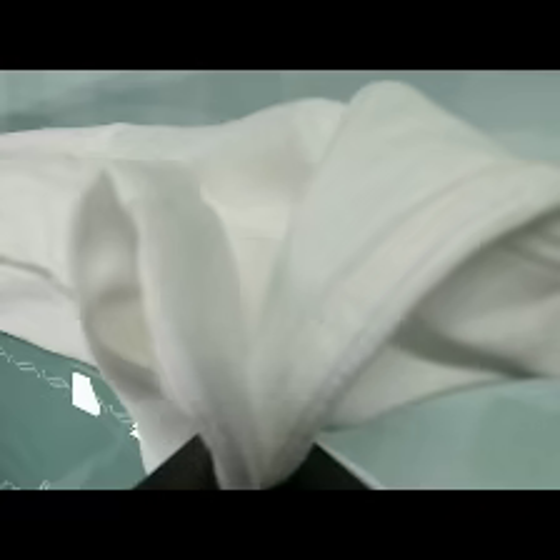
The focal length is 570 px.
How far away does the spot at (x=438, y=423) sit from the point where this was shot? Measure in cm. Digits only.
25.3
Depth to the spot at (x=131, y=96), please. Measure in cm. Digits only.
31.0
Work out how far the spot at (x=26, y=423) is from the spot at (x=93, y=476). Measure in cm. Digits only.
7.2
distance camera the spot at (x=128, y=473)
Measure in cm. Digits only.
38.7
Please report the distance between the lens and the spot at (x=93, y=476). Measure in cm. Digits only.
41.1
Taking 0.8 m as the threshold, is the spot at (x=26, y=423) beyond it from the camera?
no
